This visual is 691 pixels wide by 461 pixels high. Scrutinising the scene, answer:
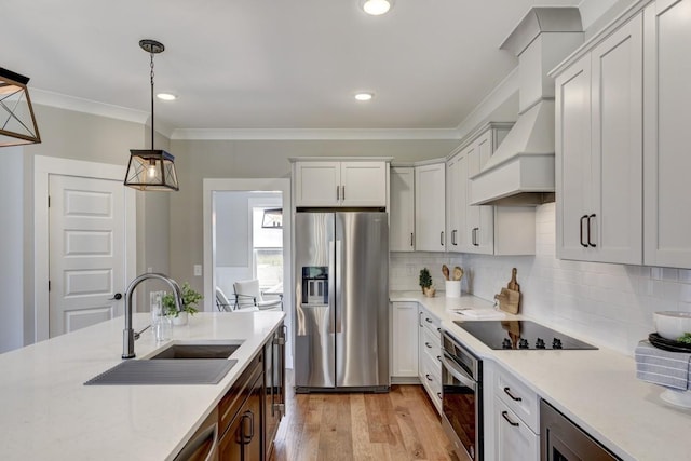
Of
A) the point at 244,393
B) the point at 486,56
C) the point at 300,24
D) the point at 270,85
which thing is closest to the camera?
the point at 244,393

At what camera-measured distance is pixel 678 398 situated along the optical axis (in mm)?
1288

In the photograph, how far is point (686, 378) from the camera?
1204mm

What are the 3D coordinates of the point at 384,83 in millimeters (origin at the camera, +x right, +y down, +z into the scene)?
(302, -1127, 3082)

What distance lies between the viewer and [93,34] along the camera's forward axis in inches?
92.4

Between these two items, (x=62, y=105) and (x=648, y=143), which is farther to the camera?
(x=62, y=105)

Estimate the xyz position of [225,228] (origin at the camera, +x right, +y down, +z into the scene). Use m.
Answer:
(-2.06, -0.04, 6.86)

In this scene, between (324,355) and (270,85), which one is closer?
(270,85)

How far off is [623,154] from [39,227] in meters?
3.94

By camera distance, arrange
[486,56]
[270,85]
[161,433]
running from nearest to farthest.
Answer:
[161,433] < [486,56] < [270,85]

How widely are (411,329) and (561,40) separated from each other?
266 centimetres

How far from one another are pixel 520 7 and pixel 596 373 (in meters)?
1.81

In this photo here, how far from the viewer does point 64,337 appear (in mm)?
2156

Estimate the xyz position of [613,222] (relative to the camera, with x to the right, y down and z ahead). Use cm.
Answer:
(103, -3, 154)

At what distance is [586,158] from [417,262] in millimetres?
2771

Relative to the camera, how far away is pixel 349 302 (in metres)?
3.73

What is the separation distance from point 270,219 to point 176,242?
104 inches

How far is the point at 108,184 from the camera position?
144 inches

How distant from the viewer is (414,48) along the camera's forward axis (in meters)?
2.52

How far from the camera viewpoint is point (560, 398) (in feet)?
4.59

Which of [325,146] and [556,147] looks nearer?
[556,147]

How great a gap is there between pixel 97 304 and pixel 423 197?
10.5 feet

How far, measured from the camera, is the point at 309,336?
3742mm
